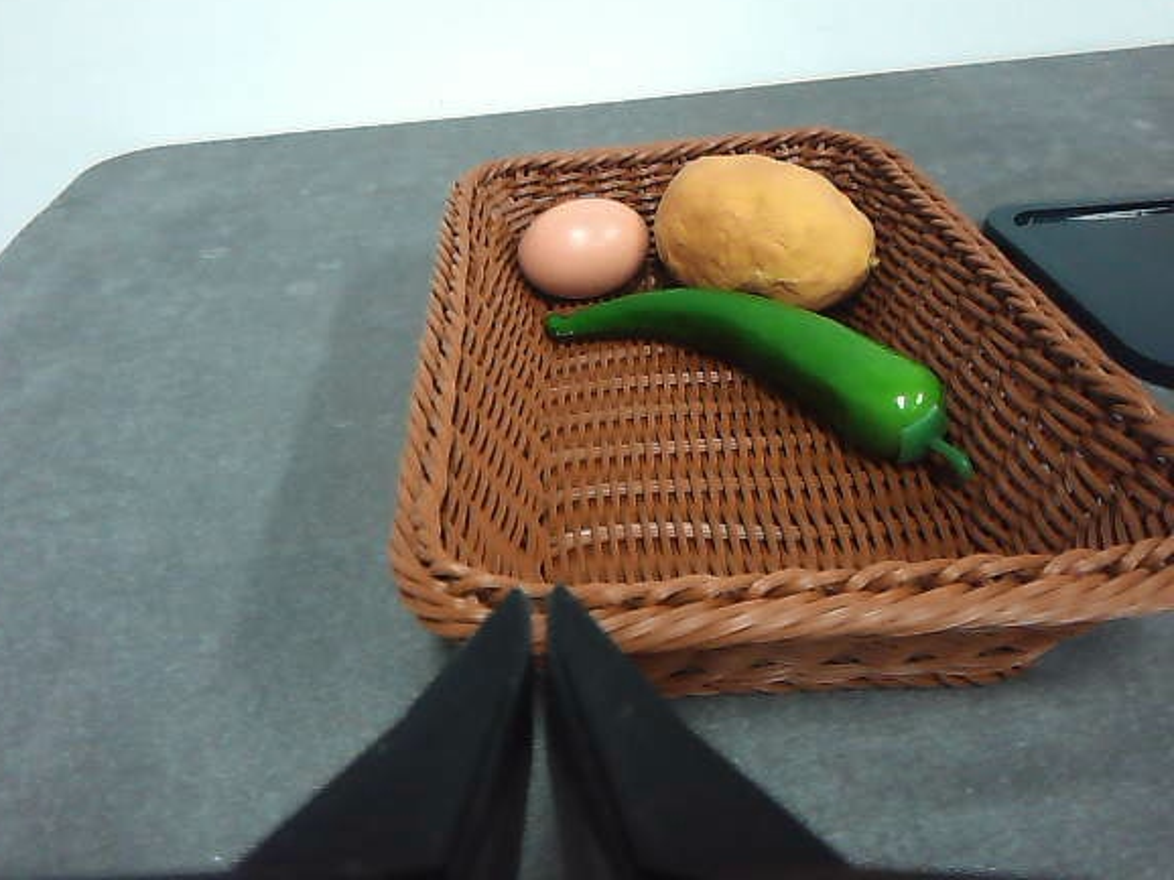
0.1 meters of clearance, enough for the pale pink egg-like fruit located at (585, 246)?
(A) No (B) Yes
(B)
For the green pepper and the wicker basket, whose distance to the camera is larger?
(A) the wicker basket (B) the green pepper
(B)
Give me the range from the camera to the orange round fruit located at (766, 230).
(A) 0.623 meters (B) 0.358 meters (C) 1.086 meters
(B)
